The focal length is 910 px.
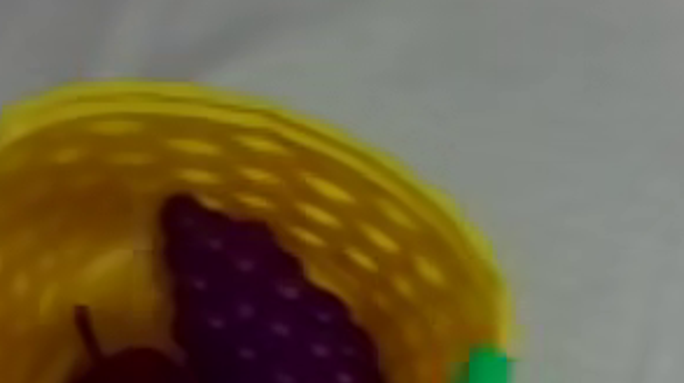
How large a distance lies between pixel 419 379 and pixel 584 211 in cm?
13.8

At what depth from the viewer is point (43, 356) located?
0.351m

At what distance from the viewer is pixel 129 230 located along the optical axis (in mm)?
366

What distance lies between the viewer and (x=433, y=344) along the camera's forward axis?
1.070ft

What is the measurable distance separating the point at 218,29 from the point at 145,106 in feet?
0.418

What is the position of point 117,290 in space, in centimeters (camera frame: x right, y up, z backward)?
(-9.3, -4.1, -36.6)

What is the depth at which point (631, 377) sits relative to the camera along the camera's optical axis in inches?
15.85

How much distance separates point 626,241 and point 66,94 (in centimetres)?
26.5

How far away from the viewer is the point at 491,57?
0.441 m

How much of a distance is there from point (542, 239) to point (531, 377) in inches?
2.54

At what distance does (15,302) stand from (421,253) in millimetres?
158

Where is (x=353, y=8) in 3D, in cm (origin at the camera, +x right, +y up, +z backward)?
(0.6, 9.1, -44.4)

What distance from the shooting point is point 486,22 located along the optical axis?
447 mm

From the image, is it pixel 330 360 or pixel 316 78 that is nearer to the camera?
pixel 330 360

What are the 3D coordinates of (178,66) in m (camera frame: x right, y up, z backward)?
(-0.078, 0.060, -0.426)

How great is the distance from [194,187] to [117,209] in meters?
0.032

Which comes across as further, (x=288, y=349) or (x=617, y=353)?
(x=617, y=353)

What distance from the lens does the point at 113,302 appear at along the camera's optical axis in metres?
0.364

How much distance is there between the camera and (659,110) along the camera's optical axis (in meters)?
0.445

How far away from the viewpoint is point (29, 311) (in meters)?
0.346

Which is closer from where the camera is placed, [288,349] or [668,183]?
[288,349]
